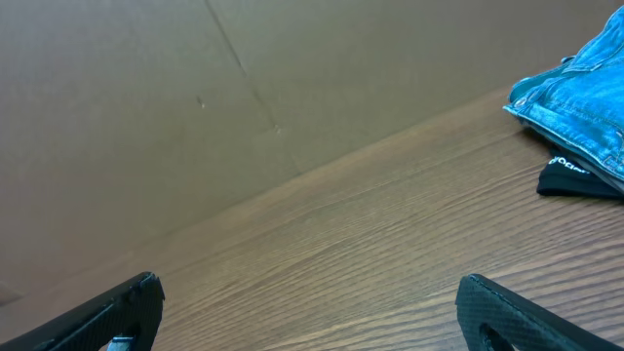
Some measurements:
Relative to the hand, does the black garment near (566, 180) fall on the left or right?
Options: right | left
-> right
How far do I shift left or right to line up with the denim?
Options: right by 10.6in | left by 10.6in
-> right by 10.6in
By how much should the gripper move forward to bring its tips level with the denim?
Options: 23.4in | 15.5in | 10.3in
-> 10.3in
